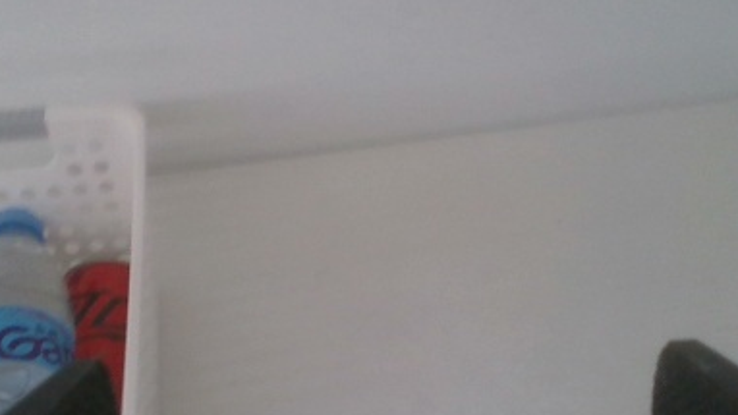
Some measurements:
1. Work out how far the red can at (101, 321) is from the camera's viewpoint.
~49.9 centimetres
2. i need the depth for point (255, 60)
~61.2 centimetres
3. Point (39, 226): less than 20 centimetres from camera?
no
4. How far from the camera would you say point (379, 62) is?
~63.8 centimetres
5. How far is point (198, 126) from where the picture was taken?
~64.7 centimetres
6. Based on this photo, what's the distance between point (379, 62) and the red can at (101, 321)?
~27.2 centimetres
